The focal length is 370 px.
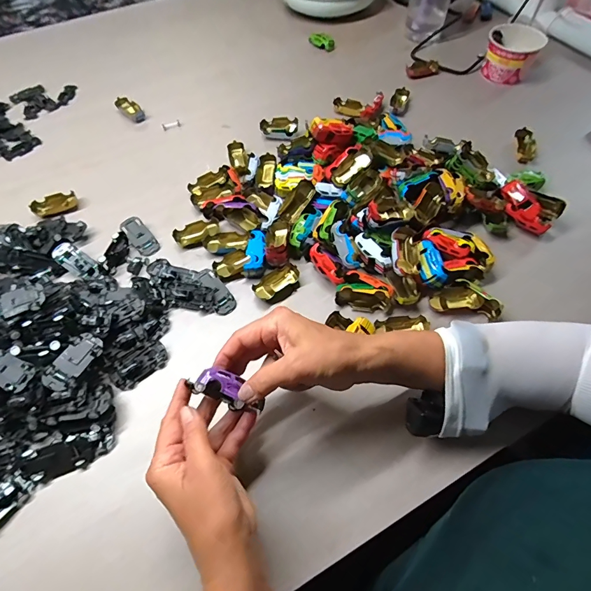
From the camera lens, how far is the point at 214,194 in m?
0.57

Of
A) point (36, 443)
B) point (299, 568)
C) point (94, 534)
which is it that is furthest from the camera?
point (36, 443)

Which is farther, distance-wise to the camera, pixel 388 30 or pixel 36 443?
pixel 388 30

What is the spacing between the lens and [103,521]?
358 mm

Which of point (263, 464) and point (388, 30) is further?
point (388, 30)

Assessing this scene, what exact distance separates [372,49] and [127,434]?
823 mm

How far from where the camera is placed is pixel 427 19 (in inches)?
29.65

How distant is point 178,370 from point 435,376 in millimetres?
283

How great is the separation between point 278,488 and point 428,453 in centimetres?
15.6

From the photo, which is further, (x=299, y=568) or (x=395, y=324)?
(x=395, y=324)

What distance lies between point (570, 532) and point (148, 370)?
392 millimetres

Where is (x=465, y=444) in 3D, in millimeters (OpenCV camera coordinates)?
(176, 155, 382)

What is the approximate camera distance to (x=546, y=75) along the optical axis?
64.5cm

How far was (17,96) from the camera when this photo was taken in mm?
714

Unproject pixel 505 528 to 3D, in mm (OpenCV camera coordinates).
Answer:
(129, 143, 226)

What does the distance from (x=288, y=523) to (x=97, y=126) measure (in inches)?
28.26

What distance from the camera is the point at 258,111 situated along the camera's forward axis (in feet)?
2.27

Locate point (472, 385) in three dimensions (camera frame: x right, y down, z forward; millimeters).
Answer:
(157, 80, 328)

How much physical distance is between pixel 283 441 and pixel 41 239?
42.9 cm

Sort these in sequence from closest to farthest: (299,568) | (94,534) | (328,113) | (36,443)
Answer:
(299,568) < (94,534) < (36,443) < (328,113)

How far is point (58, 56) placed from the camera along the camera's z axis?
2.637 ft

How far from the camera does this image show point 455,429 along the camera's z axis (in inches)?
13.54

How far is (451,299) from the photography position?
1.531 feet
